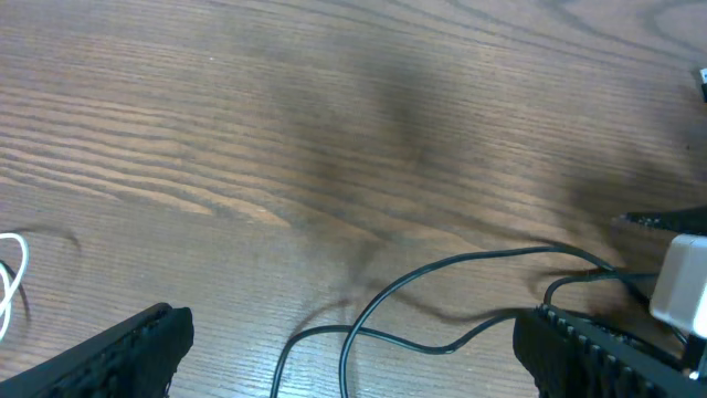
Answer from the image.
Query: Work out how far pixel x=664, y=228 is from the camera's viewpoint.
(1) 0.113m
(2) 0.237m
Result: (2) 0.237m
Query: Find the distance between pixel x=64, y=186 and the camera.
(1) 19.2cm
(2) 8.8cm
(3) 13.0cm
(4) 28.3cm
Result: (4) 28.3cm
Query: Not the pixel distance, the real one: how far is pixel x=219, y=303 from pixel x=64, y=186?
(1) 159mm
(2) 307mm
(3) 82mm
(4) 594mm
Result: (1) 159mm
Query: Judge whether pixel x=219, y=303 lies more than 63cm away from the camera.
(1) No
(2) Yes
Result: (1) No
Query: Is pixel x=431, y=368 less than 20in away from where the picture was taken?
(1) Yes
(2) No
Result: (1) Yes
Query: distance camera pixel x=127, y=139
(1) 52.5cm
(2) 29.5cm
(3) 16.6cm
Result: (2) 29.5cm
